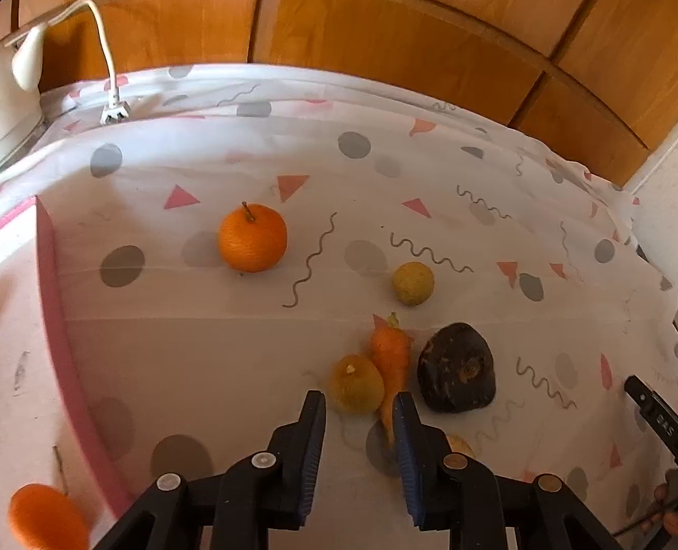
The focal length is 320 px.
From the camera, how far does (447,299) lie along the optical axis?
204 millimetres

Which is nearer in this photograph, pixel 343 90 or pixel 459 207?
pixel 459 207

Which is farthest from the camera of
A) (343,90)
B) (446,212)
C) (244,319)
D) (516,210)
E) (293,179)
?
(343,90)

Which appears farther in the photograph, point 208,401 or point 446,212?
point 446,212

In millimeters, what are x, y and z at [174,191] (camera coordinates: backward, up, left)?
(-202, 64, 119)

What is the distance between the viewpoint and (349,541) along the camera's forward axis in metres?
0.103

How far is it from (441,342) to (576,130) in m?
0.524

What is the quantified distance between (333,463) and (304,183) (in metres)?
0.193

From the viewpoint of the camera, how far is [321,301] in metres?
0.180

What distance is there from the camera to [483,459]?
14.0 centimetres

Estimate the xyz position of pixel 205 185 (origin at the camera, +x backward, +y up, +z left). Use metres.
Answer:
(-0.212, 0.068, 0.098)

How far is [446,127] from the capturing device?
0.962 feet

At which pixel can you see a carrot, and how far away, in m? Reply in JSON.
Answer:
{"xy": [392, 366], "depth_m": 0.148}

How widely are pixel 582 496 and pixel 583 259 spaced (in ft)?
0.853

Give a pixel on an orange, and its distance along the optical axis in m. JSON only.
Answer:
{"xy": [253, 237], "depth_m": 0.159}

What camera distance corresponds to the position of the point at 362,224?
22.6 cm

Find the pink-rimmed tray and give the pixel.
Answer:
(59, 340)

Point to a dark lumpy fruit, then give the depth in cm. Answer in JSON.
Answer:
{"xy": [456, 368], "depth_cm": 14.6}

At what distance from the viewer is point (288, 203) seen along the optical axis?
0.221 m

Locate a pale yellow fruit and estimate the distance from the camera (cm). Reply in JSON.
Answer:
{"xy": [412, 283], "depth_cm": 18.4}

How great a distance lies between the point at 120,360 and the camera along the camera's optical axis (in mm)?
128

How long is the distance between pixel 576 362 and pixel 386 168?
0.238 metres

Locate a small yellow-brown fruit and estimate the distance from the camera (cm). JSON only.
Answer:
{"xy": [356, 384], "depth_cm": 13.4}
